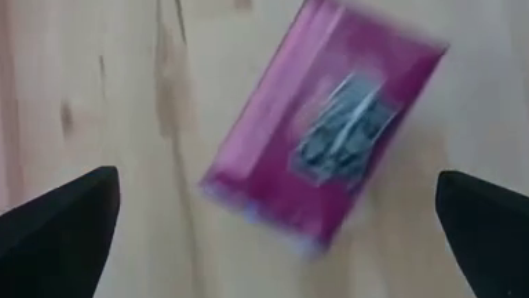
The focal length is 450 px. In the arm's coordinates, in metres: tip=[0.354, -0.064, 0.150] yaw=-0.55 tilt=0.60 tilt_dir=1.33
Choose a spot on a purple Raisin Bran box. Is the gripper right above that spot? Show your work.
Purple Raisin Bran box: at (347, 75)
Where the gripper would land: (287, 189)
Offset right in the picture ≈ 0.019 m
Offset up in the picture ≈ 0.030 m
Picture right, in the arm's axes = (cos(yaw), sin(yaw)) = (cos(-0.55), sin(-0.55)) = (0.853, -0.523)
Picture up, in the arm's axes = (-sin(yaw), cos(yaw)) = (0.523, 0.853)
Move = offset right × picture right + offset up × picture up = 0.019 × (0.853, -0.523) + 0.030 × (0.523, 0.853) = (0.032, 0.016) m
Target = tip + move = (0.354, -0.064) + (0.032, 0.016) = (0.386, -0.048) m
Length of the move = √(0.032² + 0.016²) = 0.036 m
Lined up (within 0.02 m)? 0.036 ≥ 0.02, so no
